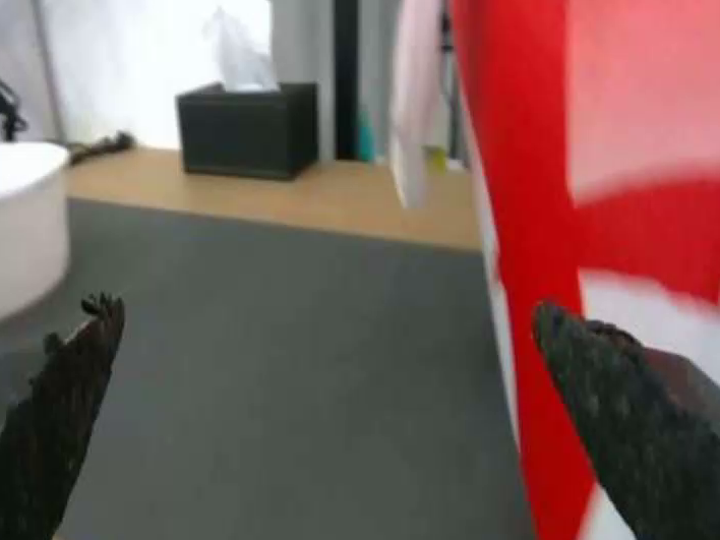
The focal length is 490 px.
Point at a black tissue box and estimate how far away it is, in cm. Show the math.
Pixel: (247, 134)
Opposite edges: (180, 131), (317, 131)
Apparent size = 317 - 180 = 137 px
True size ≈ 22.6 cm
Distance from the camera = focal length · true size / apparent size = 490 · 22.6 / 137 = 80.8 cm
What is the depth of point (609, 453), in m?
0.098
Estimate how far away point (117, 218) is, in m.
0.679
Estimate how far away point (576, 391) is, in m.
0.108
